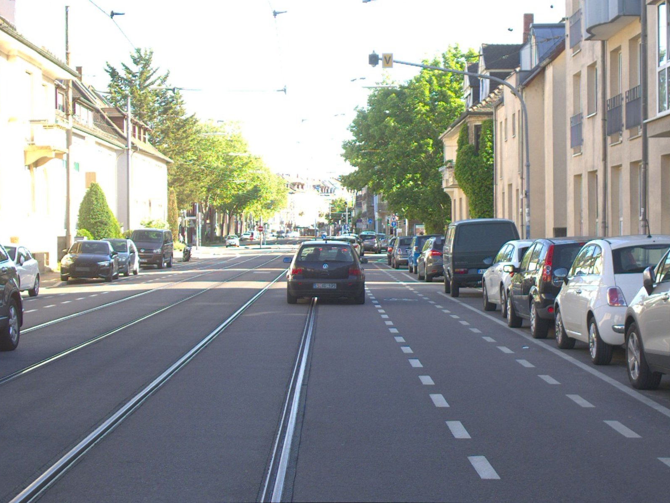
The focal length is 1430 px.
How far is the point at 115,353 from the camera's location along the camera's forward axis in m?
18.0

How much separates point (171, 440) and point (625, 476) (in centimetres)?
343

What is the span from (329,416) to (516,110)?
1712 inches

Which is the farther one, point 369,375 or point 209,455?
point 369,375

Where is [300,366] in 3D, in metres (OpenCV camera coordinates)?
(-0.40, 1.31, 16.56)

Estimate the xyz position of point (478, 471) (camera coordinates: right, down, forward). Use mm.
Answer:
(931, 1420, 9332)

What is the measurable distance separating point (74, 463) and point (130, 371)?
6229 millimetres

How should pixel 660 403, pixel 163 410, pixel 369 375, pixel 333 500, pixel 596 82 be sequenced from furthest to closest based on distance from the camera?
pixel 596 82
pixel 369 375
pixel 660 403
pixel 163 410
pixel 333 500

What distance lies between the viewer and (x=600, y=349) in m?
17.0

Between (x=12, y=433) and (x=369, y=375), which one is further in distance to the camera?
(x=369, y=375)

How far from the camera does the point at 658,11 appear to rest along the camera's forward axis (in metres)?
30.0

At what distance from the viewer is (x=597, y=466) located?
31.4 feet

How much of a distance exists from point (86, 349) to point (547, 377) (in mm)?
6404

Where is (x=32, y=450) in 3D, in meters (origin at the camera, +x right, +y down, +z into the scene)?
(-2.14, 1.40, 10.16)

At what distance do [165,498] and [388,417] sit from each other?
157 inches

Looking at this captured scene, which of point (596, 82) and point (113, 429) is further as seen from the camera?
point (596, 82)

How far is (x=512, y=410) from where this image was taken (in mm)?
12580

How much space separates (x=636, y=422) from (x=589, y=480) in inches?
119

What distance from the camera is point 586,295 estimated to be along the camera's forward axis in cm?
1799

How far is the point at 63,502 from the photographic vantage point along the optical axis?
26.9ft

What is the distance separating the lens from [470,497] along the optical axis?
8409 mm

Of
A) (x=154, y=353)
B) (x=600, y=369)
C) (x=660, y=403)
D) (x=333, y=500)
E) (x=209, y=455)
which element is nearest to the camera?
(x=333, y=500)

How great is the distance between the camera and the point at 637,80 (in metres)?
32.3
